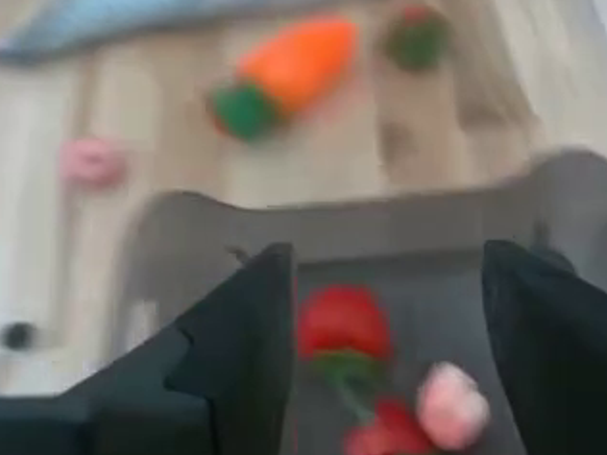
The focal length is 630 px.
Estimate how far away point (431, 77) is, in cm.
35.1
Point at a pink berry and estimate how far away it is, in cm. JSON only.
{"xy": [454, 409], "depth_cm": 24.4}
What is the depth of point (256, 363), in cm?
7.4
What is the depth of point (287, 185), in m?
0.339
